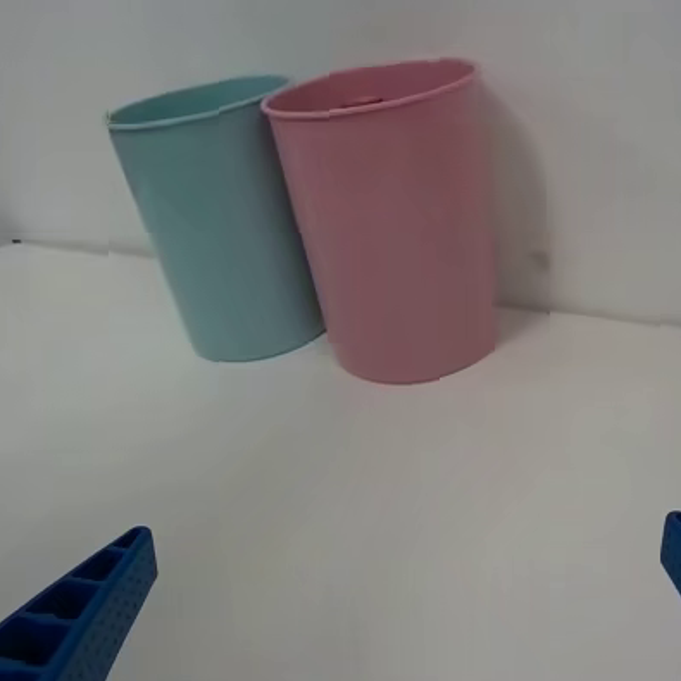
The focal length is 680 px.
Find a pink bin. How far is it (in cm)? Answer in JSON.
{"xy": [390, 195], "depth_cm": 46.7}
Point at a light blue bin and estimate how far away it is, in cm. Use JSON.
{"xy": [209, 183], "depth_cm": 53.0}
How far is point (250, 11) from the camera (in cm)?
61.8
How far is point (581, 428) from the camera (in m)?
0.469
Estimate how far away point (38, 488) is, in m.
0.510
